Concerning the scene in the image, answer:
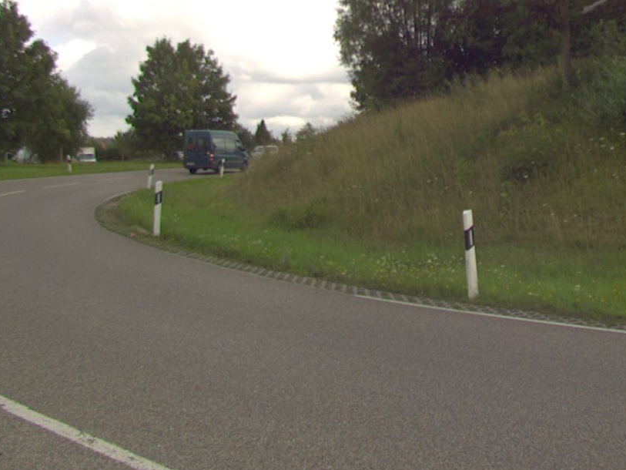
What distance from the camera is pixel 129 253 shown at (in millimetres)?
13542

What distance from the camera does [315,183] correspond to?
65.9ft

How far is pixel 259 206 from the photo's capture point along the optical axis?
21164 mm

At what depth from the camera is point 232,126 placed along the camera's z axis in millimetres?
71559

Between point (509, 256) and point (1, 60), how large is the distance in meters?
45.1

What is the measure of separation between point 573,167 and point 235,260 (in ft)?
21.0

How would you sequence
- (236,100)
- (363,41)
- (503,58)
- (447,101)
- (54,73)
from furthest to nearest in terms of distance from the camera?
(236,100)
(54,73)
(363,41)
(503,58)
(447,101)

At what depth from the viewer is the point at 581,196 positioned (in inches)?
523

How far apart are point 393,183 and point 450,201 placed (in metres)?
2.08

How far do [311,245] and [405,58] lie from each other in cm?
1434

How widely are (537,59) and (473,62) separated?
4.02 metres

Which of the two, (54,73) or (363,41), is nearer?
(363,41)

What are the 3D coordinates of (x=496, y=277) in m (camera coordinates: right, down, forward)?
(2.76, 0.62, 11.45)

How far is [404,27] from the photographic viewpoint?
90.8 feet

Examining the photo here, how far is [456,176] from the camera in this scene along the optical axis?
15.7 m

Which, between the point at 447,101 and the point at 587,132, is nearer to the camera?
the point at 587,132

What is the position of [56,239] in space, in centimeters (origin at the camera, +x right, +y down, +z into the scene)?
(-487, 4, 1541)

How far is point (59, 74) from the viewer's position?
55170 mm

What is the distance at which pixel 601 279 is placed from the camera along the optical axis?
1073 cm

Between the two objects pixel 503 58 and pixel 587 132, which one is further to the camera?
pixel 503 58

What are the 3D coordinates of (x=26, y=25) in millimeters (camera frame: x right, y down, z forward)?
(-19259, -13856, 52915)

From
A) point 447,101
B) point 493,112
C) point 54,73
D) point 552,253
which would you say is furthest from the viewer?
point 54,73

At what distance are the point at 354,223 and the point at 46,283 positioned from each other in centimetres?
745
